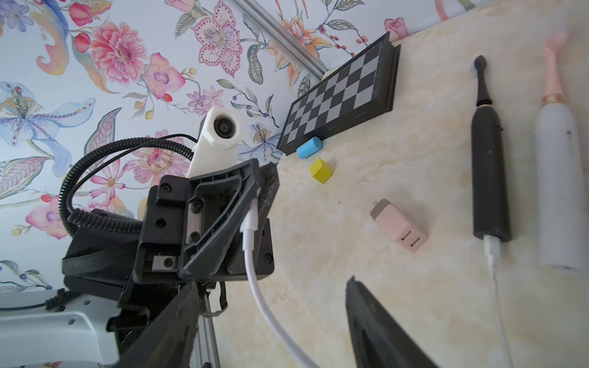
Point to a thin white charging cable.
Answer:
(250, 234)

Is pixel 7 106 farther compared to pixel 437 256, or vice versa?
pixel 7 106

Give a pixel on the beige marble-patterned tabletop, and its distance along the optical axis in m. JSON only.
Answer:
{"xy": [414, 308], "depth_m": 0.252}

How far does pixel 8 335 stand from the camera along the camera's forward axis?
18.5cm

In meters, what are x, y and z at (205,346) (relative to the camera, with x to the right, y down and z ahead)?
(-0.210, 0.349, 0.538)

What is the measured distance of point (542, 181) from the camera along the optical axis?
21.7cm

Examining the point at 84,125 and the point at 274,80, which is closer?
the point at 84,125

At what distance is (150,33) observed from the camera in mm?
523

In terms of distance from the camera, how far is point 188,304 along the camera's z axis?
0.085m

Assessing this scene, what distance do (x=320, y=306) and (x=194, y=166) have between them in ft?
0.858

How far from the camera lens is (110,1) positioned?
1.558 ft

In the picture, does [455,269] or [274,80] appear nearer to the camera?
[455,269]

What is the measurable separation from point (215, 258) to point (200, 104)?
585mm

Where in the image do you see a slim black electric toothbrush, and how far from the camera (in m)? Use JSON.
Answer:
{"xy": [489, 170], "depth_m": 0.233}

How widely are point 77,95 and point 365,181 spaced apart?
0.659m

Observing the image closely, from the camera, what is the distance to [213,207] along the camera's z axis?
0.152 m

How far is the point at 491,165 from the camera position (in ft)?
0.763

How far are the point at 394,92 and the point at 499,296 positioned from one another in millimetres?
310

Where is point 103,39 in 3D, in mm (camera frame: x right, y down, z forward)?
(-454, -321, 483)

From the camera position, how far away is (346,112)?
43.0 cm
